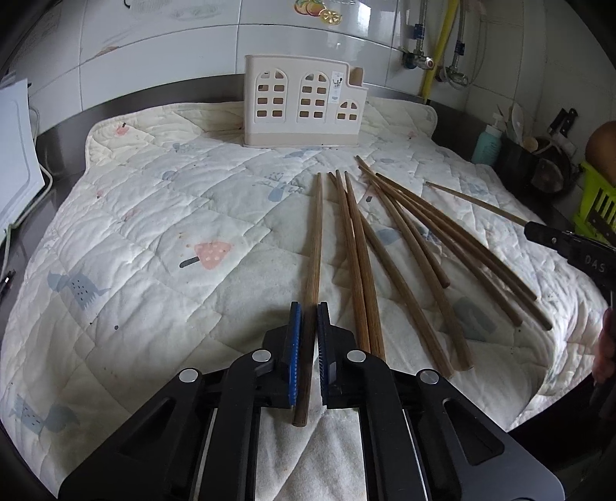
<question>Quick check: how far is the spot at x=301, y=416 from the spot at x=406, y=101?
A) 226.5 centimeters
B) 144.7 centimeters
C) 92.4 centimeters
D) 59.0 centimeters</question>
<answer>D)</answer>
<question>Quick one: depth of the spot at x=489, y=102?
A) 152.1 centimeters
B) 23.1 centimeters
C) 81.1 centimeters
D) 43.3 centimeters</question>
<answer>D)</answer>
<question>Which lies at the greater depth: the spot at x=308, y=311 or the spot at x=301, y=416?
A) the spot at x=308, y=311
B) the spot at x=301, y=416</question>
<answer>A)</answer>
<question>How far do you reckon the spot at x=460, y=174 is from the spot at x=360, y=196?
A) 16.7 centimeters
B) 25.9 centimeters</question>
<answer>B)</answer>
